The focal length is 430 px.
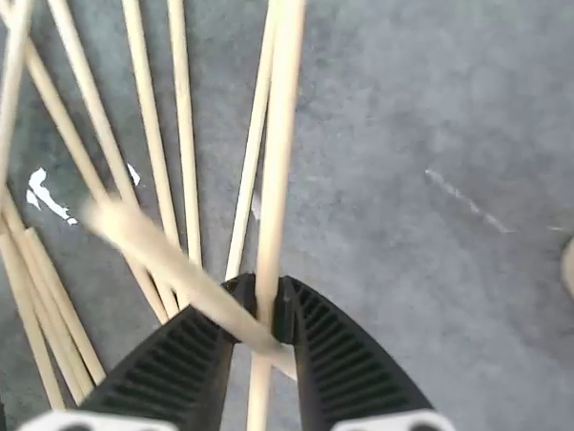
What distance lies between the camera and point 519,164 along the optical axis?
0.19 m

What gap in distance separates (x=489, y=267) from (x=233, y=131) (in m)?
0.13

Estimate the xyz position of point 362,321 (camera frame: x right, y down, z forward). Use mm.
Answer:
(36, 51, 205)

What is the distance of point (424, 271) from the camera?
0.20m

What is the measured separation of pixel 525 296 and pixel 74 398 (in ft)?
0.73

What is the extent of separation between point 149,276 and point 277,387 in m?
0.08

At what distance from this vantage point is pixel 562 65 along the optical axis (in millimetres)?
177

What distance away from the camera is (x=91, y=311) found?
20.7 centimetres

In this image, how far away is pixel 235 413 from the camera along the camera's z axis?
217 mm

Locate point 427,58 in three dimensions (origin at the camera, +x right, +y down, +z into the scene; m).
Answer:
(0.058, -0.065, 0.178)

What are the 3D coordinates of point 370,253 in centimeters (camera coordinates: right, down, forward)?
(3.9, 1.7, 19.8)

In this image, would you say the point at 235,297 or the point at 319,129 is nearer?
the point at 235,297

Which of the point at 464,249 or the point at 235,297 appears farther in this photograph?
the point at 464,249

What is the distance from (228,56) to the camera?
0.590 feet

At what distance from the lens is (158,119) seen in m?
0.19

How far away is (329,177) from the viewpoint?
19.0 cm

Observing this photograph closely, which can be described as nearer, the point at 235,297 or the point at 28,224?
the point at 235,297

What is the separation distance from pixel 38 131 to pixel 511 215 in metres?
0.21

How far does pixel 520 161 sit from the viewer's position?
187 mm

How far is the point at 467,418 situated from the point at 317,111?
16.9cm
